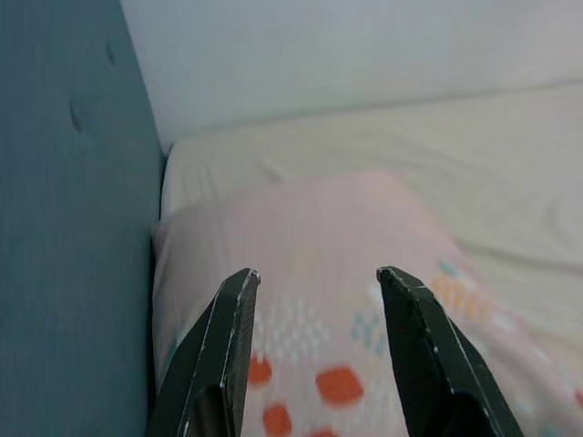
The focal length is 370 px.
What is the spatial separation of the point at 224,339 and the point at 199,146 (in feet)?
2.513

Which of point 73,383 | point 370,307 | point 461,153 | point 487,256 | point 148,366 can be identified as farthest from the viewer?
point 461,153

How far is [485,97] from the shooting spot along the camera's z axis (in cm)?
96.5

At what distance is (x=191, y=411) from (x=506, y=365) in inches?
11.81

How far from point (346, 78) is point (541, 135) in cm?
44.9

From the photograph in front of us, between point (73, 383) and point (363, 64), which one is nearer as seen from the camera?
point (73, 383)

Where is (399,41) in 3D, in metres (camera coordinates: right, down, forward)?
(0.239, -0.397, 0.837)

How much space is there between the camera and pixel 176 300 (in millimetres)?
376

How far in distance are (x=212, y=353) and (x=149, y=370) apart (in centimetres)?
36.3

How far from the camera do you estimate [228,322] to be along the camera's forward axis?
82 mm

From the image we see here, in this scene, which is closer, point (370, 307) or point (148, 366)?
point (370, 307)

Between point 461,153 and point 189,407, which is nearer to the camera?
point 189,407

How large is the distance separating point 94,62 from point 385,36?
25.37 inches

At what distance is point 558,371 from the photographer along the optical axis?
0.306 metres

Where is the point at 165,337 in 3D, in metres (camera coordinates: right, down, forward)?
(-0.123, 0.115, 0.361)

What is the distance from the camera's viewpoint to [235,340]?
0.079 m

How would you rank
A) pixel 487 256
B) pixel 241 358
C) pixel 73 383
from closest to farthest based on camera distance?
1. pixel 241 358
2. pixel 73 383
3. pixel 487 256

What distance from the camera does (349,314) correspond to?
1.028 feet

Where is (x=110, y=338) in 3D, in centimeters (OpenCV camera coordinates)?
(-14.4, 9.5, 29.5)

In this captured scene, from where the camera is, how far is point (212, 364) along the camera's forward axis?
2.83 inches

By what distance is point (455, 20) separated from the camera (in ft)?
2.760

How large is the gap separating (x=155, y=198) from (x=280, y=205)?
260 millimetres

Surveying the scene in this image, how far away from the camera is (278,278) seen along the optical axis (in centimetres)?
35.0
